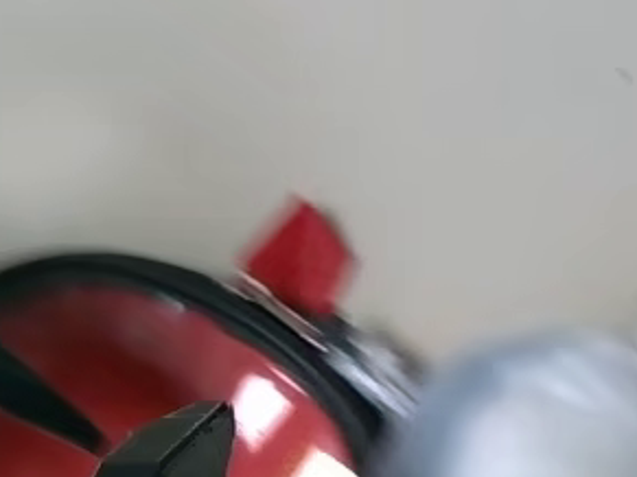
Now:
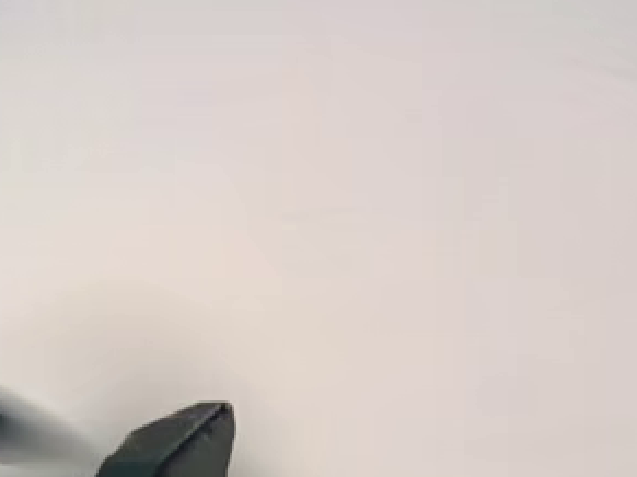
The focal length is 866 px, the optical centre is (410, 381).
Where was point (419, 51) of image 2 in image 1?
out of view
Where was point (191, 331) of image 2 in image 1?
out of view
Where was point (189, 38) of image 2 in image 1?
out of view
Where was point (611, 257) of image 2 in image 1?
out of view
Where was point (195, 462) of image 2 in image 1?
on the gripper
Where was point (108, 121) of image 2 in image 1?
out of view
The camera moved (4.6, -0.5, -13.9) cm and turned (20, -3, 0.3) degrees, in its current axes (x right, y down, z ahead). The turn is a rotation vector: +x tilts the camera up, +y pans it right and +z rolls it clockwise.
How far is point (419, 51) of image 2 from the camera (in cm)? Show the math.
Match in image 1: out of view, so can't triangulate
Depth by eye ~ 49.5 cm
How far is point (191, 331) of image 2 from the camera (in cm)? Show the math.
Match in image 1: out of view, so can't triangulate
Depth by eye ~ 41.5 cm
